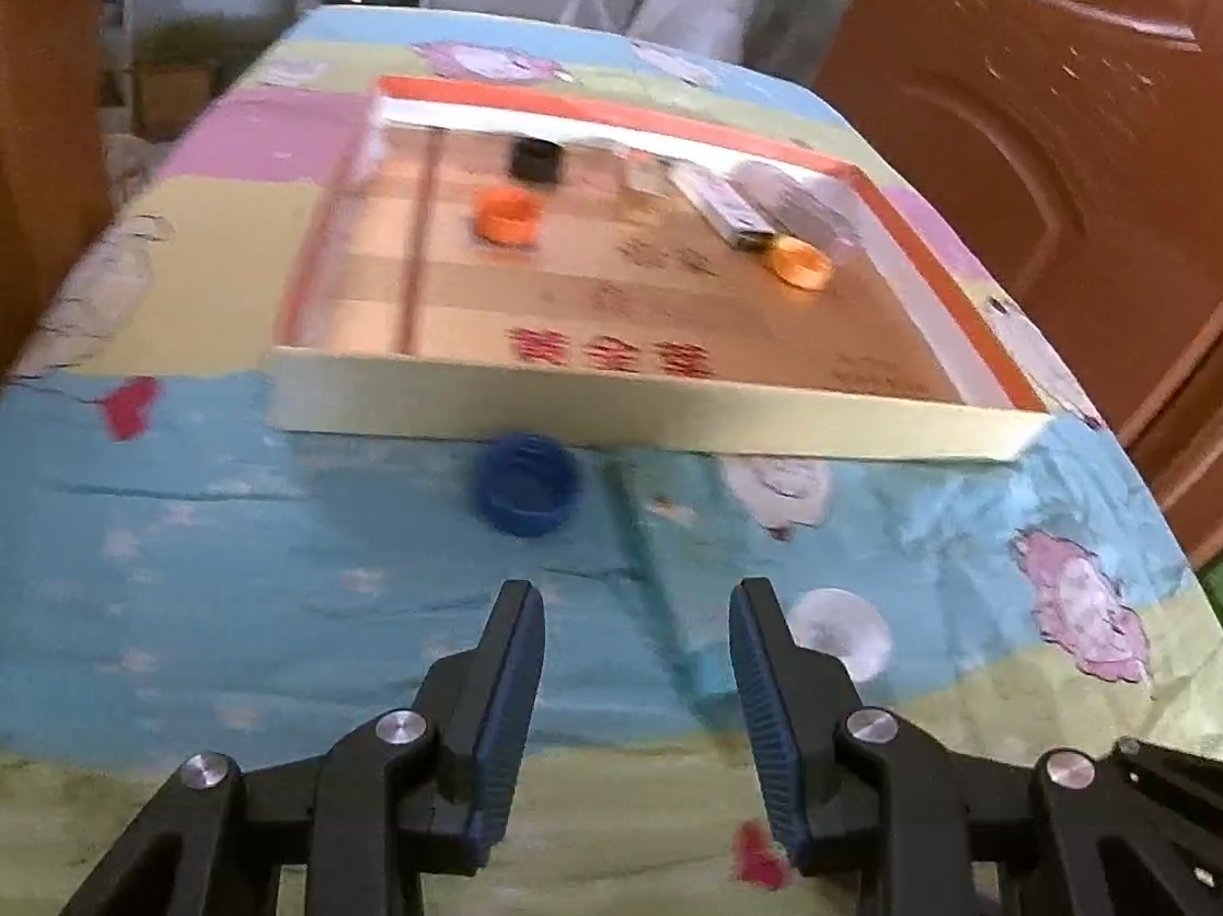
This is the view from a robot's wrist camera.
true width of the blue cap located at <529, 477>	3.0 centimetres
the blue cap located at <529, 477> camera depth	18.9 centimetres
